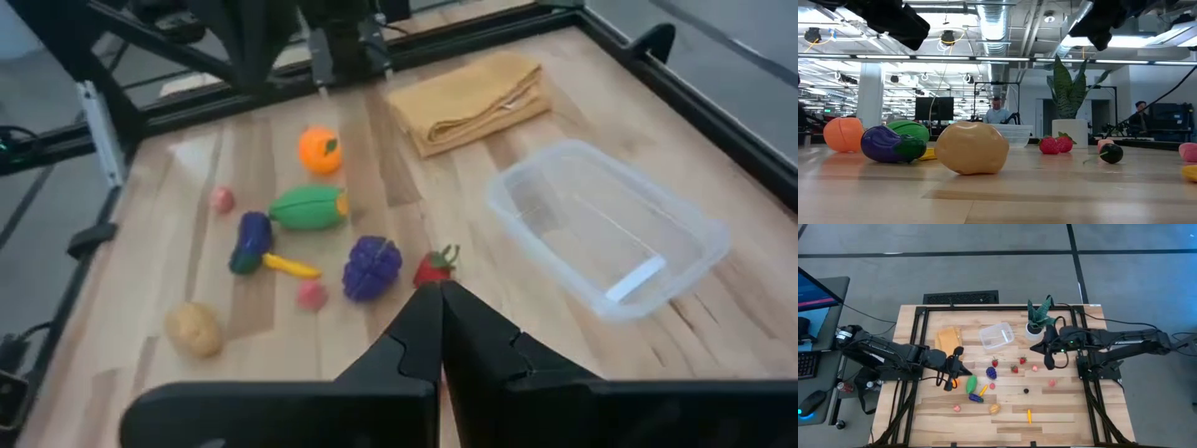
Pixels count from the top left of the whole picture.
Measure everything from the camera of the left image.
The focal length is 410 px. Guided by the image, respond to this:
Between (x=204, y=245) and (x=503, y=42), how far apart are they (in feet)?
1.747

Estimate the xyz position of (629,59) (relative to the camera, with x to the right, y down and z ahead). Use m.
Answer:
(0.307, -0.226, 0.540)

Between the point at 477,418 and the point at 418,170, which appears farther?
the point at 418,170

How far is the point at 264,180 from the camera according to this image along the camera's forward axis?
1.740 feet

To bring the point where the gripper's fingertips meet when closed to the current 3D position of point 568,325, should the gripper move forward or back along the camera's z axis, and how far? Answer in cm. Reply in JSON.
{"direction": "forward", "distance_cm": 22.8}

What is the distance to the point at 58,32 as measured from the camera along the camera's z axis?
0.520m

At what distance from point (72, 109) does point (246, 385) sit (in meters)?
3.319

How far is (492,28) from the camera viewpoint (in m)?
0.653

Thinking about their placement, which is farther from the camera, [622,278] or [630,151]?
[630,151]

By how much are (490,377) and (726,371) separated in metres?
0.333

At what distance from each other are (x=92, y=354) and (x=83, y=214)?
25.0 centimetres

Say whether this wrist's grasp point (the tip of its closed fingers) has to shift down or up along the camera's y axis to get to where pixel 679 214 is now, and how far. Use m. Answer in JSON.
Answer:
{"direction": "up", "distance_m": 0.029}

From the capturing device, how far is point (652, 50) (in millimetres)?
536

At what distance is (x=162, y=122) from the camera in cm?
64.3

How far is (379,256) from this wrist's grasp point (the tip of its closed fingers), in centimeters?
25.5

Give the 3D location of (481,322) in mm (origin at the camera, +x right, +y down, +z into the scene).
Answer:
(16, 19, 79)

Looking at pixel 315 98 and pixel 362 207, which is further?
pixel 315 98

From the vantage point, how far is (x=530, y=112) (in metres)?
0.504

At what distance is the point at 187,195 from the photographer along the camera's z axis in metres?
0.538

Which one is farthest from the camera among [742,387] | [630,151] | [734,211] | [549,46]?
[549,46]

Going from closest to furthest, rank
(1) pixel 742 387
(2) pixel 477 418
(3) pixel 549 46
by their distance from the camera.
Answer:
1. (1) pixel 742 387
2. (2) pixel 477 418
3. (3) pixel 549 46

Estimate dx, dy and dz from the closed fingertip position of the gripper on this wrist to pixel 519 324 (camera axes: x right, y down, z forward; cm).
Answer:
(9.1, 6.5, 23.6)

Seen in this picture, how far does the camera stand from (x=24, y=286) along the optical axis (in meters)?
0.481

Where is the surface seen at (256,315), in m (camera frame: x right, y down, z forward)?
(-0.141, 0.087, 0.397)

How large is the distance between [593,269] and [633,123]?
0.722 ft

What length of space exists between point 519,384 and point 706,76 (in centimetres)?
231.8

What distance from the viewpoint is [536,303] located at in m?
0.356
